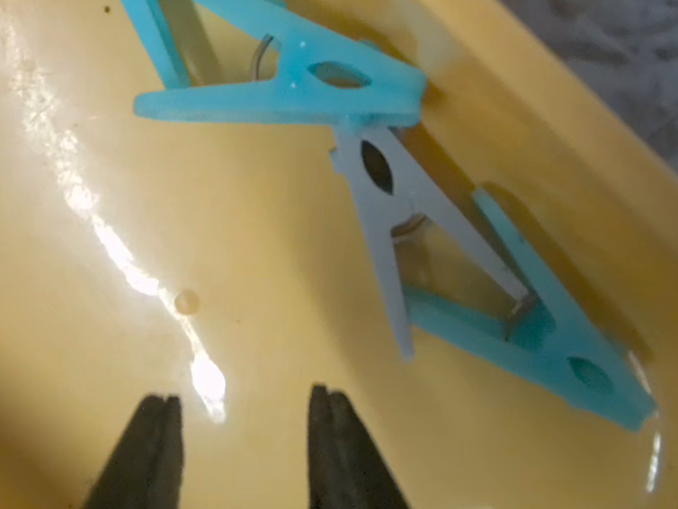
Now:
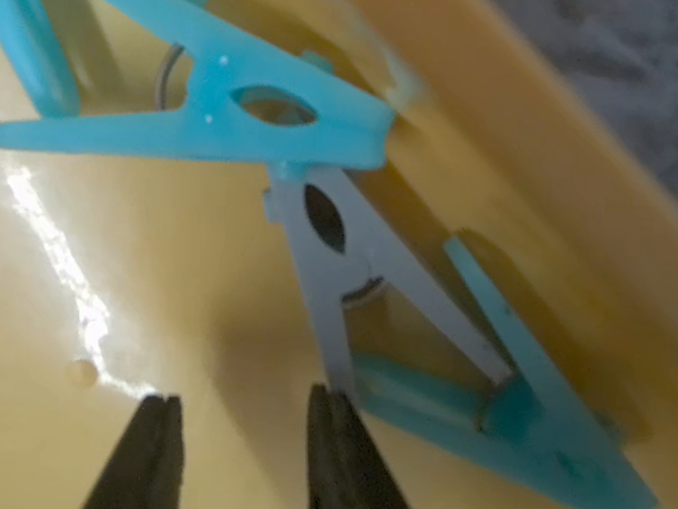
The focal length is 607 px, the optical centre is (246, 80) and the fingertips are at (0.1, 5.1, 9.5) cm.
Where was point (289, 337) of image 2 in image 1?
[351, 265]
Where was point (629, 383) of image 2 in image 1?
[629, 308]
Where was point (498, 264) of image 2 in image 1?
[516, 210]
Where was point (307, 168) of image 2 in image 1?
[364, 121]
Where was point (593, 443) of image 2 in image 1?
[599, 353]
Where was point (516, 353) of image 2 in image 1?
[533, 279]
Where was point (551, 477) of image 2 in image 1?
[564, 381]
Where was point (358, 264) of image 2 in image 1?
[403, 203]
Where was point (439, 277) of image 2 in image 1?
[469, 216]
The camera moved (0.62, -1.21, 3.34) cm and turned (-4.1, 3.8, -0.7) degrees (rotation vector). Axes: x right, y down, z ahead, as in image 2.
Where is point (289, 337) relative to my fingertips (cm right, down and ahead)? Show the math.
In image 1: (351, 265)
Lens distortion: small
Without the rotation = (351, 265) rotated by (4.1, -3.8, 0.7) degrees = (306, 218)
Disparity in y = 218 - 337 = -119 px
Pixels from centre = 218 - 80 = 138 px
Depth = (focal length * move down - pixels from centre * move ahead) / disparity = (607 * (-1.21) - 138 * 3.34) / (-119) = (-734.47 - 460.92) / (-119) = -1195.39 / (-119) = 10.0 cm
Right of the camera ≈ 0.7 cm
Down from the camera ≈ 4.0 cm
Offset = (right, down, depth) - fingertips = (0.7, 4.0, 10.0) - (0.1, 5.1, 9.5) = (0.6, -1.1, 0.5) cm
Between the fingers? maybe
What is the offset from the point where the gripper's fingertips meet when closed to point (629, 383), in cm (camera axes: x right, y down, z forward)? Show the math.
In image 1: (629, 308)
Lens distortion: small
Without the rotation = (629, 308) rotated by (4.1, -3.8, 0.7) degrees = (565, 256)
Disparity in y = 256 - 383 = -127 px
Pixels from centre = 256 - 80 = 176 px
Depth = (focal length * move down - pixels from centre * move ahead) / disparity = (607 * (-1.21) - 176 * 3.34) / (-127) = (-734.47 - 587.84) / (-127) = -1322.31 / (-127) = 10.4 cm
Right of the camera ≈ 6.6 cm
Down from the camera ≈ 4.9 cm
Offset = (right, down, depth) - fingertips = (6.6, 4.9, 10.4) - (0.1, 5.1, 9.5) = (6.5, -0.2, 0.9) cm
Between the fingers? no
